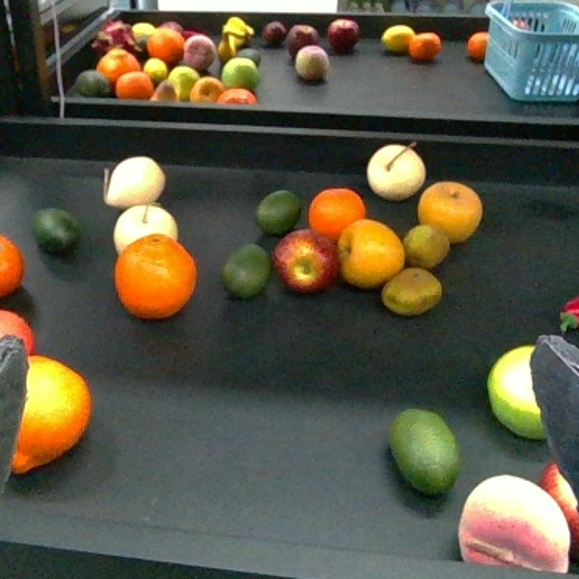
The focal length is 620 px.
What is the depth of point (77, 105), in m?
1.19
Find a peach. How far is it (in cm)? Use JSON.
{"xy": [512, 525], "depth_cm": 43.7}
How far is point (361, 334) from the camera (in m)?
0.71
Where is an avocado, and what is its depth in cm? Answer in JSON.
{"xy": [423, 448], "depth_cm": 52.0}
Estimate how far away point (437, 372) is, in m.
0.65
